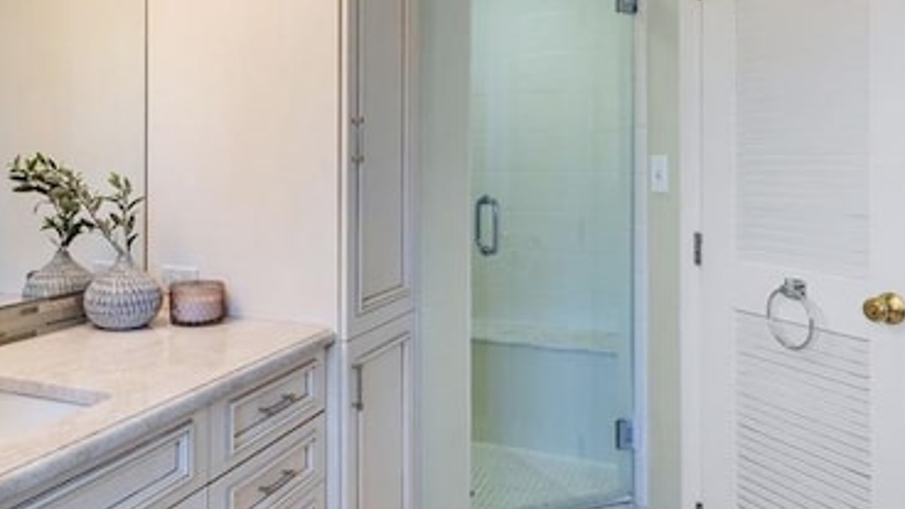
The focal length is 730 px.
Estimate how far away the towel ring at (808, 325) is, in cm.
195.8
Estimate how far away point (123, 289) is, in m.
1.70
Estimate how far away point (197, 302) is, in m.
1.76
